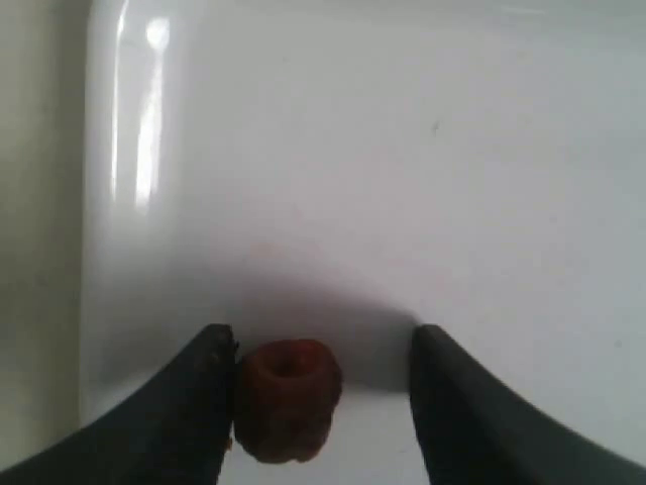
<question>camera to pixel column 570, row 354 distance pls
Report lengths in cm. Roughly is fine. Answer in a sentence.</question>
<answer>From the viewpoint of this photo, pixel column 570, row 354 is 12 centimeters away.</answer>
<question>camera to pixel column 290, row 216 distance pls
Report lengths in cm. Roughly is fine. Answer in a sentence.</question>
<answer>From the viewpoint of this photo, pixel column 290, row 216 is 12 centimeters away.</answer>
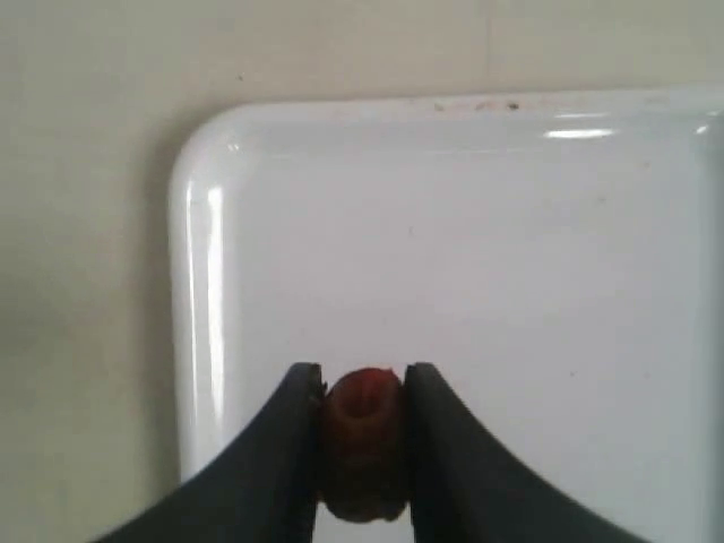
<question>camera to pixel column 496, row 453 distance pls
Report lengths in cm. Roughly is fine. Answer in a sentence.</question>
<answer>From the viewpoint of this photo, pixel column 496, row 453 is 8 centimeters away.</answer>
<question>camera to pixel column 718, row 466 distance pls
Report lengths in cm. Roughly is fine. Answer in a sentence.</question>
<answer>From the viewpoint of this photo, pixel column 718, row 466 is 18 centimeters away.</answer>
